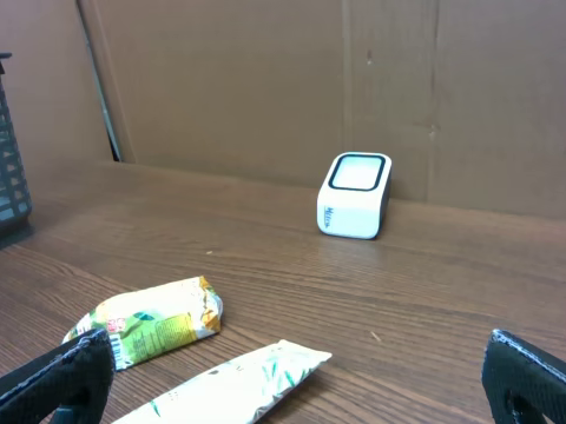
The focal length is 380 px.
How should the white barcode scanner at x=353, y=196 be displaced, using the camera's left/right, up/down and forward/back directions, so that it sits where the packet at x=153, y=318 is? Roughly is fine.
0.21 metres left, 0.12 metres down, 0.18 metres back
Is the white barcode scanner at x=353, y=196 too wide to fit between the fingers when they open to 0.06 metres? (yes/no)
Yes
